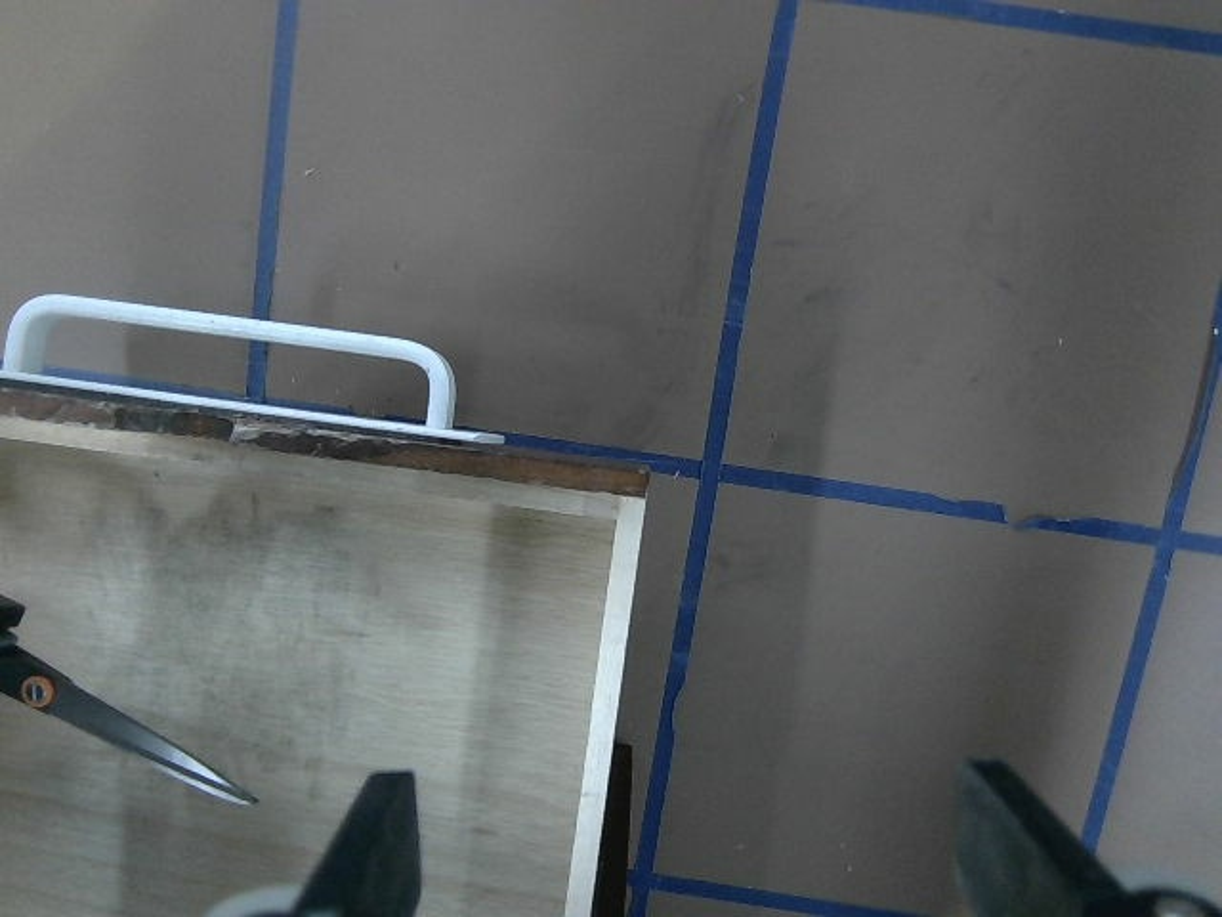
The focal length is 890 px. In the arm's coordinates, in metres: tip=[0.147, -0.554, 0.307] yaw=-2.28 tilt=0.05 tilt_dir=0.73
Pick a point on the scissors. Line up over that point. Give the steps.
Scissors: pixel (31, 682)
Spot straight below the gripper: (672, 516)
Gap right in the image ≈ -0.207 m
Gap up in the image ≈ -0.020 m
Image right, in the arm's axes = (cos(yaw), sin(yaw)) = (cos(-2.28), sin(-2.28)) = (-0.651, -0.759)
Image up, in the arm's axes = (-sin(yaw), cos(yaw)) = (0.759, -0.651)
Move = gap right × image right + gap up × image up = -0.207 × (-0.651, -0.759) + (-0.020) × (0.759, -0.651) = (0.120, 0.170) m
Goal = tip + move = (0.147, -0.554) + (0.120, 0.170) = (0.267, -0.384) m
Length of the move = √(0.120² + 0.170²) = 0.208 m
Lined up before the move (within 0.02 m)? 0.208 ≥ 0.02, so no
